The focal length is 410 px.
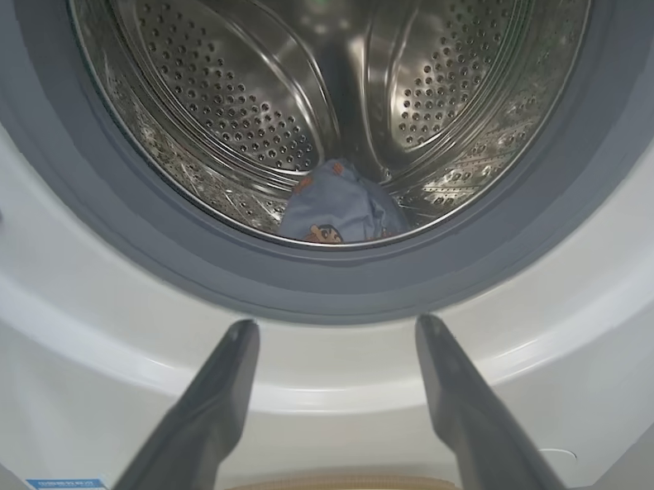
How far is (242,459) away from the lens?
33.6 cm

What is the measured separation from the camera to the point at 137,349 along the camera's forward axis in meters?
0.279

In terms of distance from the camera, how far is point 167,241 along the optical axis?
0.779 feet

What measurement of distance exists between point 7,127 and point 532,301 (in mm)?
313

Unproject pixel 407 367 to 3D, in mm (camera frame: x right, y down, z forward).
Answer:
(60, 93, 303)

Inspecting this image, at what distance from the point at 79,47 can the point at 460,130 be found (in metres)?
0.465

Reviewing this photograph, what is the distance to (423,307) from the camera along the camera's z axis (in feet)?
0.881

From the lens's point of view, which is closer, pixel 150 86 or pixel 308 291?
pixel 308 291

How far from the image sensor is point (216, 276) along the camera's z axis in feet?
0.833

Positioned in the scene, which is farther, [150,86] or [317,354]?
[150,86]

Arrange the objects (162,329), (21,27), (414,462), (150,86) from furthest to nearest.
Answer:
(150,86) > (414,462) > (162,329) > (21,27)

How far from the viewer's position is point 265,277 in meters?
0.270

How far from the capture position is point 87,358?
0.263 m

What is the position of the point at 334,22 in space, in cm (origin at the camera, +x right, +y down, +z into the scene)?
(0.8, -25.5, 46.7)

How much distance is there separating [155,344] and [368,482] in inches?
8.33

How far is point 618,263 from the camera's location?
0.827ft

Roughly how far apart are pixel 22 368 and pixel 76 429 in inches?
2.86

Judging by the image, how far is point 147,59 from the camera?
1.627 ft

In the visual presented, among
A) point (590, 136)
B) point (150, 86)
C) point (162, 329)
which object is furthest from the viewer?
point (150, 86)

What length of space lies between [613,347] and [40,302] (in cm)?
38.3

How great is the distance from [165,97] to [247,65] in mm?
116

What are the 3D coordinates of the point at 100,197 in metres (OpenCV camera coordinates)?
(-0.118, -0.025, 0.215)

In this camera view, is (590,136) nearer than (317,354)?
Yes
